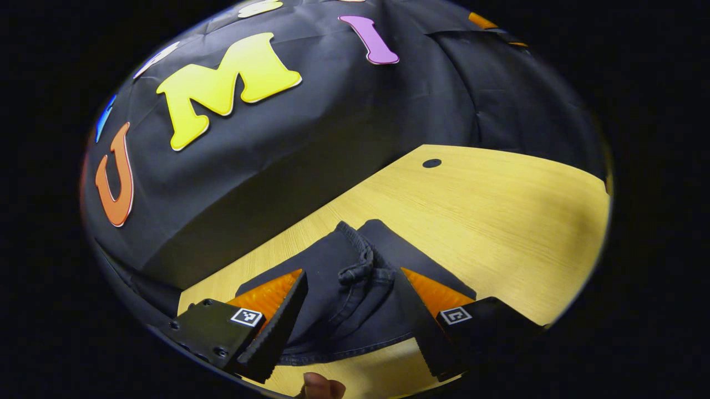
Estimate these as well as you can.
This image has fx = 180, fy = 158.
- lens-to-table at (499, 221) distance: 181 mm
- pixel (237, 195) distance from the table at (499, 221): 481 mm
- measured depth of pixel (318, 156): 401 mm
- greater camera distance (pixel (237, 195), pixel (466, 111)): pixel (466, 111)
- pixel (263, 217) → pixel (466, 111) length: 895 mm
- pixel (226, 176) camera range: 304 mm
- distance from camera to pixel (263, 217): 384 mm
